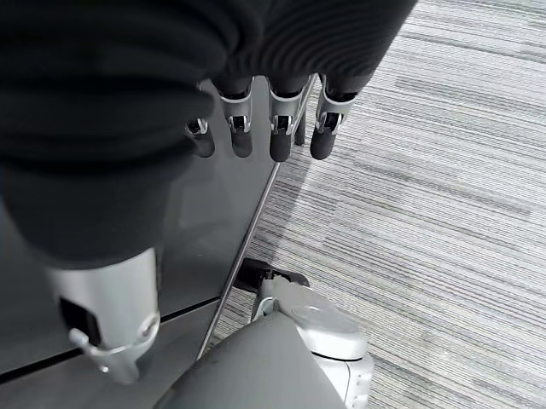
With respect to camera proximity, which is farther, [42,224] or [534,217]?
[534,217]

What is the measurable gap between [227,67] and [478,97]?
66.0cm

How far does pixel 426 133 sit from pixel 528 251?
0.271 m

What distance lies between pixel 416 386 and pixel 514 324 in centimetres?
19.2

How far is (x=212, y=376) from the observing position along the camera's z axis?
104 mm

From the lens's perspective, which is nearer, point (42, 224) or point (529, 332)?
point (42, 224)

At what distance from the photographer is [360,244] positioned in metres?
0.523

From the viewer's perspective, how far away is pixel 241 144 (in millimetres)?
159

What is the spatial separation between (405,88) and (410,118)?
2.78 inches

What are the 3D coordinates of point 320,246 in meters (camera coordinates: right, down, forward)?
(0.120, 0.058, 0.538)

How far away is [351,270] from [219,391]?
0.463 meters

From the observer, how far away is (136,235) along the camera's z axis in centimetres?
7.6

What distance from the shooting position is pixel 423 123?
54.1 cm

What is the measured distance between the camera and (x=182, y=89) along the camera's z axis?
5.7cm

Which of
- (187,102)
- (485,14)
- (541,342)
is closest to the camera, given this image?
(187,102)

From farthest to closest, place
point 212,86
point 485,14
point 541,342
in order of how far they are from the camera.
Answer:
point 485,14 > point 541,342 > point 212,86

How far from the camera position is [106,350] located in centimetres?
9.2

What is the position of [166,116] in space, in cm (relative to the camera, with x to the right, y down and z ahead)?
(-2.0, -2.2, 5.8)

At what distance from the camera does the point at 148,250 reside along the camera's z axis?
0.084 meters

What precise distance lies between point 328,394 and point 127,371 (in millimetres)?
81

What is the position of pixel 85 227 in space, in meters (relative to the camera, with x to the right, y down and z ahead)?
(-0.041, 0.002, 0.064)

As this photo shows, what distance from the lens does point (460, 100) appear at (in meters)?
0.534

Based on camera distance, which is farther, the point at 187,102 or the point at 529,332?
the point at 529,332
